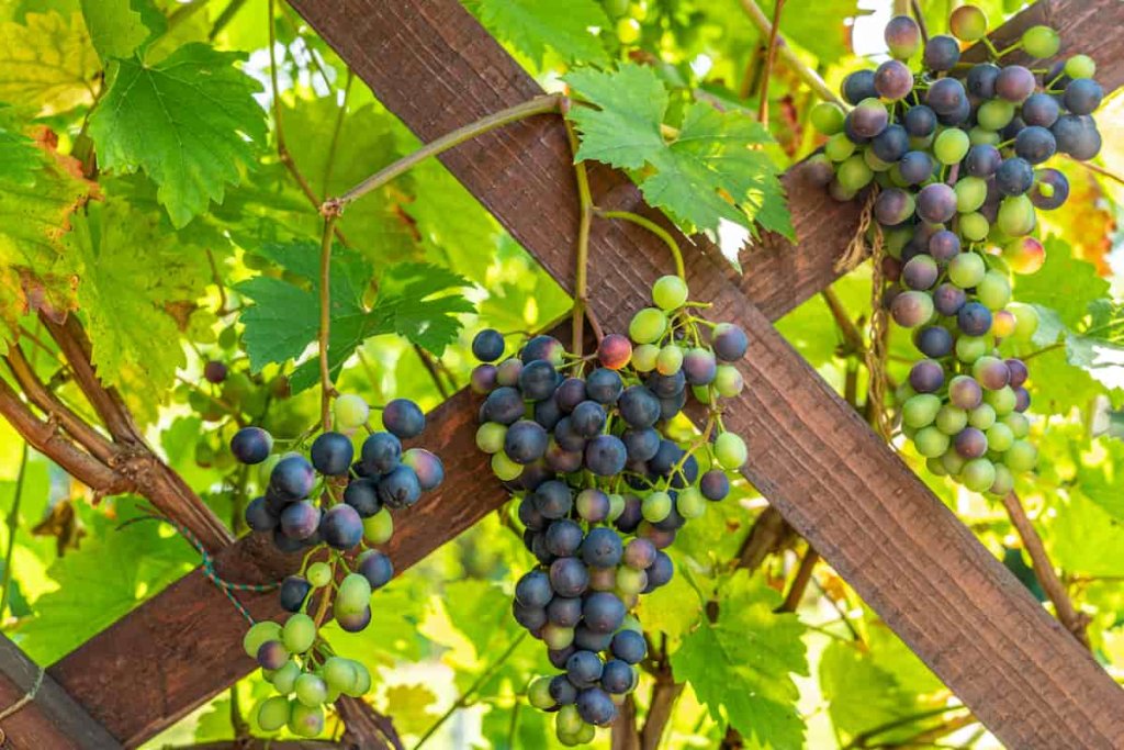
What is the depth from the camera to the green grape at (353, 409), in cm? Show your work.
Opposite edges: (332, 411), (369, 411)
True size across the line of sight ~ 2.5 cm
Size in pixels = 369 - 332 = 37 px
Focal length ~ 1220 px
Depth = focal length * true size / size in pixels = 1220 * 2.5 / 37 = 82.4 cm
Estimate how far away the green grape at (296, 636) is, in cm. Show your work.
Opposite edges: (299, 613), (299, 654)
True size across the line of sight ~ 2.6 cm
Size in pixels = 654 - 613 = 41 px
Depth = focal length * true size / size in pixels = 1220 * 2.6 / 41 = 77.4 cm
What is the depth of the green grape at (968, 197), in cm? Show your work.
Opposite edges: (970, 176), (970, 213)
True size across the line of sight ~ 2.7 cm
Size in pixels = 213 - 176 = 37 px
Depth = focal length * true size / size in pixels = 1220 * 2.7 / 37 = 89.0 cm
